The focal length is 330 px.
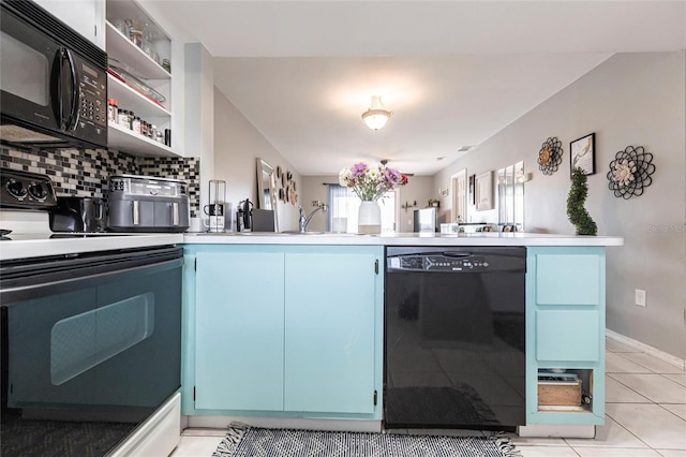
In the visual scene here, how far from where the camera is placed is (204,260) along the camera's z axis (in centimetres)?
147

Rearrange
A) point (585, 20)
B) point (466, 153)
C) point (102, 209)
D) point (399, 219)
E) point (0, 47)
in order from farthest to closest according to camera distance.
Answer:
point (399, 219)
point (466, 153)
point (585, 20)
point (102, 209)
point (0, 47)

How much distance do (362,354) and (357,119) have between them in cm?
364

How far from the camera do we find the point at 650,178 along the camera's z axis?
2443 millimetres

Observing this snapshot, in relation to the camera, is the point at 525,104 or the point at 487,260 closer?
the point at 487,260

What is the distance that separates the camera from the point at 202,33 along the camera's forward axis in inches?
75.4

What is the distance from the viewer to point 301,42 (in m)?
2.02

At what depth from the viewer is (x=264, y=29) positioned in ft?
6.18

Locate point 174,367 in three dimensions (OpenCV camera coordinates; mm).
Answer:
(-705, 579, 1389)

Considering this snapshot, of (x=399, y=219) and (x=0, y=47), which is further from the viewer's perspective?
(x=399, y=219)

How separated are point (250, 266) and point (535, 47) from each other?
6.92 ft

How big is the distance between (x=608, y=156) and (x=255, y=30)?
298cm

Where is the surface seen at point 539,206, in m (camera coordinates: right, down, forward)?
(2.30, -0.26, 3.89)

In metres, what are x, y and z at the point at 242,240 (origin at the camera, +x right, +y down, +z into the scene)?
(-0.44, 0.05, 1.45)

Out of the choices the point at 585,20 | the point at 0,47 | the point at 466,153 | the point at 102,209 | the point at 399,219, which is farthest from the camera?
the point at 399,219

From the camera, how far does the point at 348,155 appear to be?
6.70 m

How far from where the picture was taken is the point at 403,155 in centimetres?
663

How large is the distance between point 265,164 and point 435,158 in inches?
147

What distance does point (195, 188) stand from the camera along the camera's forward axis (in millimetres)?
2025

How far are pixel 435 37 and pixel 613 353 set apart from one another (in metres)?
2.62

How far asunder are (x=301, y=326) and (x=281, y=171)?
5228 millimetres

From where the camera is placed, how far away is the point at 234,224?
3457 millimetres

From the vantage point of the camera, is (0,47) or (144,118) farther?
(144,118)
